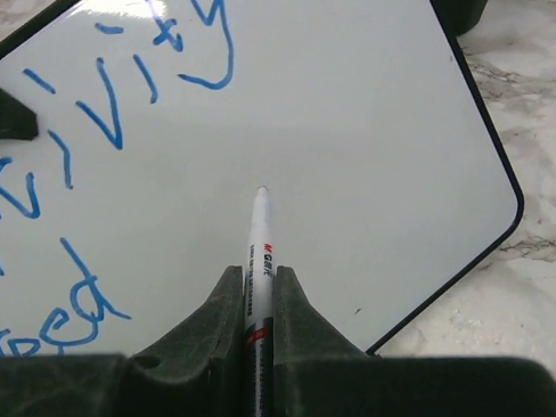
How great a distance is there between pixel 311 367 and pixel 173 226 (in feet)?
0.782

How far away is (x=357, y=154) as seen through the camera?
28.7 centimetres

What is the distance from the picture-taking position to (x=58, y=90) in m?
0.230

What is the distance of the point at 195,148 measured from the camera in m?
0.257

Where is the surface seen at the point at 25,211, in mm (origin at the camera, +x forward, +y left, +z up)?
(241, 137, -2)

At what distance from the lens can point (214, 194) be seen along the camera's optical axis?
0.880ft

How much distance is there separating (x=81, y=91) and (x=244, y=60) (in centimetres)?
8.8

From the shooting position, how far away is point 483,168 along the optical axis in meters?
0.320

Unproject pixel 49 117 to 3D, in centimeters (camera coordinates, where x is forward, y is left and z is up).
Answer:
(23.2, 11.8, 4.7)

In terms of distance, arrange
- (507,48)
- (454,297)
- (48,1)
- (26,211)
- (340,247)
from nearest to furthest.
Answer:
(26,211) → (340,247) → (454,297) → (507,48) → (48,1)

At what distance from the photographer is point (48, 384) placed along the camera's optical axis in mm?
34

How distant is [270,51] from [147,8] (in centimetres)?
6.8

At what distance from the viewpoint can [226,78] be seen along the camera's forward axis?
0.823 feet

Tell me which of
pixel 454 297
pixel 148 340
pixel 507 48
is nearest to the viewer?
pixel 148 340

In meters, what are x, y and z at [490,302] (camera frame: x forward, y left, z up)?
(0.352, -0.170, -0.075)

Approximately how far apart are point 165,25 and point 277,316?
189 millimetres

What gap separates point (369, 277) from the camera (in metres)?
0.318

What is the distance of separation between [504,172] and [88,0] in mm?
291

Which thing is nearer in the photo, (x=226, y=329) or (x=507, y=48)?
(x=226, y=329)

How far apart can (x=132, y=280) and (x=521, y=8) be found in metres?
0.434

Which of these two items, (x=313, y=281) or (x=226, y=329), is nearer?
(x=226, y=329)

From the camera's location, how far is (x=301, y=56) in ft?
0.851

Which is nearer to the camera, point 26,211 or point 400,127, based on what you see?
point 26,211
